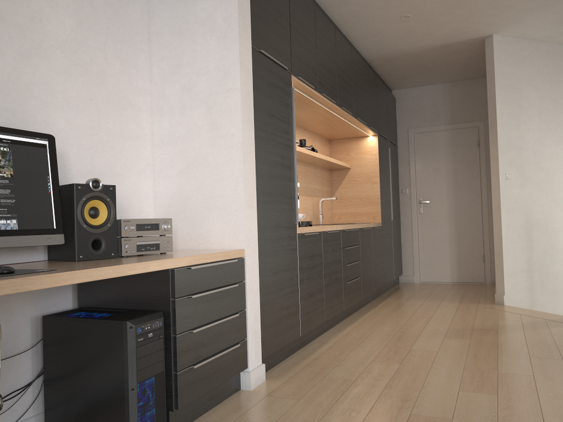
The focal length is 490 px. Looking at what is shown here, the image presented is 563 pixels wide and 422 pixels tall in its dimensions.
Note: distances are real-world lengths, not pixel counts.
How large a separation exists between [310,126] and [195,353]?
3313 millimetres

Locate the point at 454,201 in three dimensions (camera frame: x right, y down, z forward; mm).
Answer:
(2318, -121, 6517)

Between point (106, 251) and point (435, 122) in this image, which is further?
point (435, 122)

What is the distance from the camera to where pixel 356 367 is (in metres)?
2.92

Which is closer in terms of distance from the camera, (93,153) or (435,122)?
(93,153)

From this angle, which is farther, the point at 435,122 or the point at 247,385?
the point at 435,122

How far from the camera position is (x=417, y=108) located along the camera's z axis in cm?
673

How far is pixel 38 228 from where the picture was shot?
1.93 meters

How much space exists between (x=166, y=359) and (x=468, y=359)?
6.32 ft

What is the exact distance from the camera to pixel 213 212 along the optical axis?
2701mm

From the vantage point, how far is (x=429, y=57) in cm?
553

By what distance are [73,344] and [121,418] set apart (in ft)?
1.18

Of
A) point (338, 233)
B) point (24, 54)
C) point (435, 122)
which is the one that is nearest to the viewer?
point (24, 54)

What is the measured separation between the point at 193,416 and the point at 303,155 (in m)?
2.88

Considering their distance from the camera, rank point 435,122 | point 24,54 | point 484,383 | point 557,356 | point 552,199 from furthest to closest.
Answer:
point 435,122, point 552,199, point 557,356, point 484,383, point 24,54

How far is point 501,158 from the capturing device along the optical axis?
4.86m

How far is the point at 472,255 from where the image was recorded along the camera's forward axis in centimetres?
642

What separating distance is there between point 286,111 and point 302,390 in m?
1.74

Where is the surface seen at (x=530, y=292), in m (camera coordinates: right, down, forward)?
(2.52, 0.82, 4.93)

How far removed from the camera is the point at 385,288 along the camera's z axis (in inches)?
235

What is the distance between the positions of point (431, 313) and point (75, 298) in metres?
3.28

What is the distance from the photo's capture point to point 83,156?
239cm

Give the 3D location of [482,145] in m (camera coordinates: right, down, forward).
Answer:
(2.63, -0.86, 6.38)
